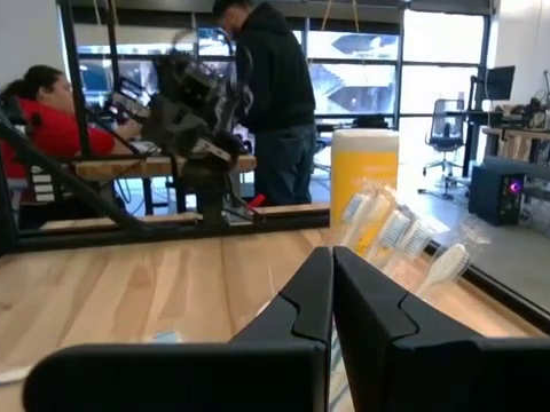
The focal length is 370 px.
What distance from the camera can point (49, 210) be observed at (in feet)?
5.481

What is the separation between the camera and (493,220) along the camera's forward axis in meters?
3.014

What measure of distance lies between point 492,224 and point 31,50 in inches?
172.07

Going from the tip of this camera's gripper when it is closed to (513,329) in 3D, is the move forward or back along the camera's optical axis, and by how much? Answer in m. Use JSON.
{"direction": "forward", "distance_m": 0.304}

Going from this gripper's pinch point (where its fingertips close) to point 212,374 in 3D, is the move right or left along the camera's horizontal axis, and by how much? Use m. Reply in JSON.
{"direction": "left", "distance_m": 0.024}

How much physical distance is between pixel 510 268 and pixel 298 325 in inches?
107.06

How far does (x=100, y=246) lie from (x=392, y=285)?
70.6cm

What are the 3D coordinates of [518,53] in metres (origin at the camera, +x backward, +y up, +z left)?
(-4.209, 1.832, -2.918)

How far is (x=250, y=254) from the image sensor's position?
642mm

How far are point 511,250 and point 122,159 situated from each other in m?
2.580

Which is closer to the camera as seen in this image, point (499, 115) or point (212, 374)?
point (212, 374)

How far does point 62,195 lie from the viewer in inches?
65.75

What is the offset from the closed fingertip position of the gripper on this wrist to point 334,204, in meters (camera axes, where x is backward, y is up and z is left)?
(-0.482, 0.020, -0.076)

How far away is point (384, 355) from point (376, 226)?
11.75 inches

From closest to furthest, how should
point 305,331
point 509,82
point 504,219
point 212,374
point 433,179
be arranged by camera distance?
point 212,374 → point 305,331 → point 504,219 → point 509,82 → point 433,179

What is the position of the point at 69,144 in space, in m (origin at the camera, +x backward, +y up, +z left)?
(-1.753, 0.279, 0.929)

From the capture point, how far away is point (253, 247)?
670 mm

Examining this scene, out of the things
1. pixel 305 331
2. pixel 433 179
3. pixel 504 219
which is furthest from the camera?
pixel 433 179

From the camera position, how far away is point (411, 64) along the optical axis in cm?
459.2

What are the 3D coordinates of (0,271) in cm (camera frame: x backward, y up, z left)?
(-60.3, -10.2, 42.1)

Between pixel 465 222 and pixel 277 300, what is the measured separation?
3413mm

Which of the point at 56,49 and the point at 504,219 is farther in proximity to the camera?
the point at 56,49

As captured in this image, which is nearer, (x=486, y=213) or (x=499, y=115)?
(x=486, y=213)

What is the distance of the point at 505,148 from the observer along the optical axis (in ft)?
11.413

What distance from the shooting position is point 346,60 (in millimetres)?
4510

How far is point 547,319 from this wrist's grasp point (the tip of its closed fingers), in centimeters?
43.5

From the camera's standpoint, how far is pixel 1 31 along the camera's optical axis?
136.42 inches
